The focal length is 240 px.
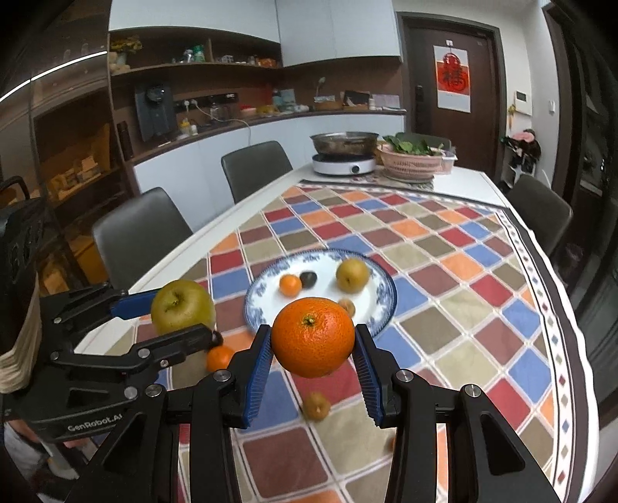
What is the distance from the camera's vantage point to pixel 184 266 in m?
0.45

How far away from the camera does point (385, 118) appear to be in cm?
157.9

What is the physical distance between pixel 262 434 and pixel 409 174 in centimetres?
78.3

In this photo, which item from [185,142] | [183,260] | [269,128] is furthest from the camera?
[269,128]

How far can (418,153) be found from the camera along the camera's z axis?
29.60 inches

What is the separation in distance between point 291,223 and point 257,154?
0.60 meters

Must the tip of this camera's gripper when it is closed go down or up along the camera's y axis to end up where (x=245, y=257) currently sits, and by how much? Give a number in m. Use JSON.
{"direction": "up", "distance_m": 0.055}

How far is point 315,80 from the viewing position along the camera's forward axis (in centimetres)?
175.9

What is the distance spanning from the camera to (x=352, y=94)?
67.34 inches

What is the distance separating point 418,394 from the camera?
2.58 inches

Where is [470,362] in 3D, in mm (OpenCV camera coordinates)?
(191, 116, 226)

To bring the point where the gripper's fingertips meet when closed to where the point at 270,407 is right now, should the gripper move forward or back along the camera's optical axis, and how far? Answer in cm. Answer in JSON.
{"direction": "forward", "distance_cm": 9.0}

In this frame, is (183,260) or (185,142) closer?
(183,260)

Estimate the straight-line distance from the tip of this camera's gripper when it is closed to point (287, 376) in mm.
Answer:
153

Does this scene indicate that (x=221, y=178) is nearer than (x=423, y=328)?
No

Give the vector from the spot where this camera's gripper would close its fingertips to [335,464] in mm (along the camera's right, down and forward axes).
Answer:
(21, 147, 35)

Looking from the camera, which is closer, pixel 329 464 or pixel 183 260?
pixel 329 464

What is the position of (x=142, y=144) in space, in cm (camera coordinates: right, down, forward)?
(-98.9, -70.8, 99.2)

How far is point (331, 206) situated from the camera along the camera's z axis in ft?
2.00

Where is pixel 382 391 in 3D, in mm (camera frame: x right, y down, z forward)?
(24, 42, 71)

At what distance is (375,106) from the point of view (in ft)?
5.58

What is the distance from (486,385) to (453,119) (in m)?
2.37

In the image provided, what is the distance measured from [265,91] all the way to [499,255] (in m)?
2.40

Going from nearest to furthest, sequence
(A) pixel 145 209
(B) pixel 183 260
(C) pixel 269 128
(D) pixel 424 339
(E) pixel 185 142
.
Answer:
1. (D) pixel 424 339
2. (B) pixel 183 260
3. (A) pixel 145 209
4. (E) pixel 185 142
5. (C) pixel 269 128

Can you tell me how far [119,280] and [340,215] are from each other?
2.572 ft

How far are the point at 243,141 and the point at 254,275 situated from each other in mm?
1218

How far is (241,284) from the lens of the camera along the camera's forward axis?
0.39 metres
